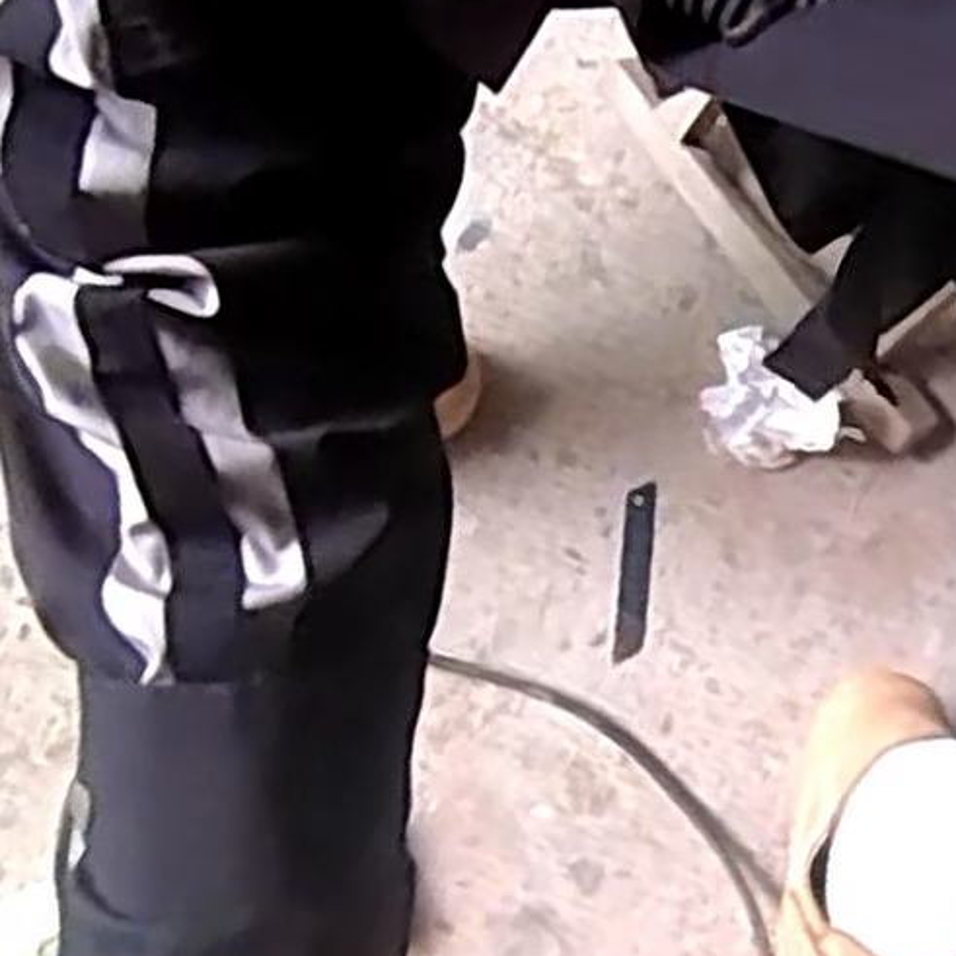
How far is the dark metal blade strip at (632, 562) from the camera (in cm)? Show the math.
Opposite edges: (642, 484), (627, 661)
Physical size ≈ 9.8 cm
Size in the image = √((642 - 627)² + (661 - 484)²) = 178 px
Focal length ≈ 1500 px
Distance from the camera = focal length · physical size / size in the image = 1500 · 9.8 / 178 = 82.6 cm
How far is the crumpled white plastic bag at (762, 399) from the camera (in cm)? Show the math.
Opposite edges: (699, 397), (841, 396)
Physical size ≈ 7.9 cm
Size in the image = √((841 - 699)² + (397 - 396)²) = 142 px
Distance from the camera = focal length · physical size / size in the image = 1500 · 7.9 / 142 = 83.5 cm
